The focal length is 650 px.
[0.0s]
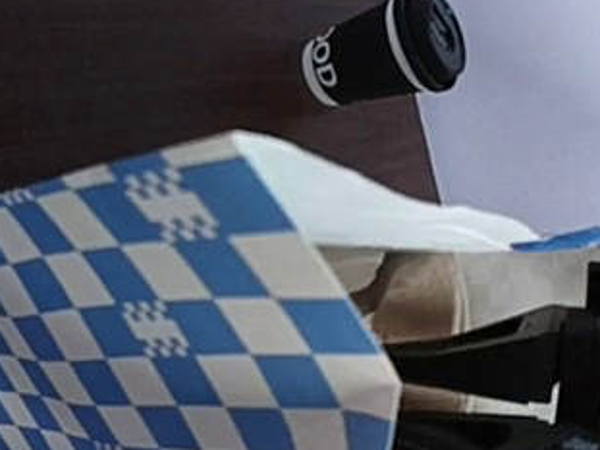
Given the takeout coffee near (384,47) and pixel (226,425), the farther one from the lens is the takeout coffee near (384,47).
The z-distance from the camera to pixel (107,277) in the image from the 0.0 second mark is 0.12 m.
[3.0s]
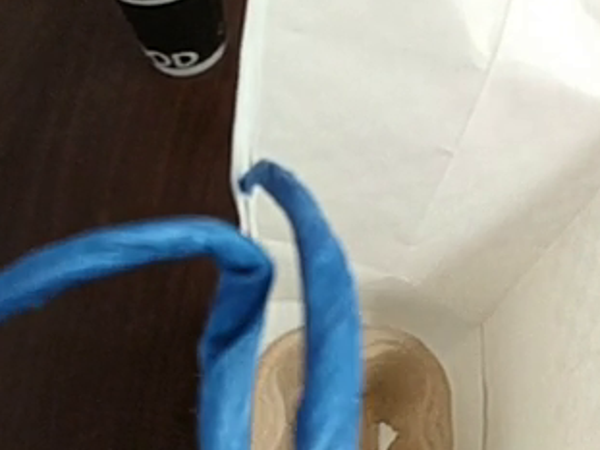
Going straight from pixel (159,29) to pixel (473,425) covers 0.33 m.
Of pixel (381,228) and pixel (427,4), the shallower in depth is pixel (427,4).
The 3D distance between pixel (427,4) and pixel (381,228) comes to 0.13 m.
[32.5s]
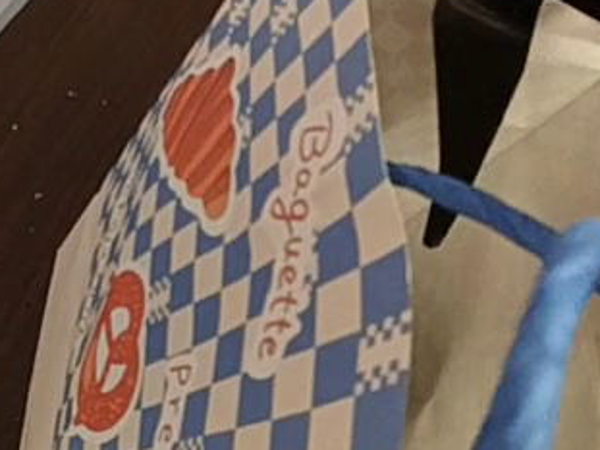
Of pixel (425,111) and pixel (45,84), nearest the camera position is pixel (425,111).
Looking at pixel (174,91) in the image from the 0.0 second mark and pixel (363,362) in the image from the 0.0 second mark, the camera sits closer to pixel (363,362) in the image from the 0.0 second mark.
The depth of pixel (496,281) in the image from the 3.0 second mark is 0.33 m.
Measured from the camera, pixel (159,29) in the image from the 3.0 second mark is 0.44 m away.
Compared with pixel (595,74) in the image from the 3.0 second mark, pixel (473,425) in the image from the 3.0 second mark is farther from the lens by 0.15 m.
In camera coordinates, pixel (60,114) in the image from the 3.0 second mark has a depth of 0.49 m.
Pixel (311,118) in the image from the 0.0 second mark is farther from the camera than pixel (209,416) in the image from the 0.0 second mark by 0.41 m.
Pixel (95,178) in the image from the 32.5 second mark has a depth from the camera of 0.49 m.
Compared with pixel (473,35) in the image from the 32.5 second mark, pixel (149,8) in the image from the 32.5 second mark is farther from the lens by 0.49 m.
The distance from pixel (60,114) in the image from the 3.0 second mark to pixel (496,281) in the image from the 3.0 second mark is 0.36 m.
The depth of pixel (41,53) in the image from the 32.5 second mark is 0.58 m.
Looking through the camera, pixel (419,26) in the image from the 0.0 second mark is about 0.47 m away.
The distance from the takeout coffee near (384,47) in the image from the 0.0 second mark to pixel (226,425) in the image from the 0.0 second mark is 0.40 m.
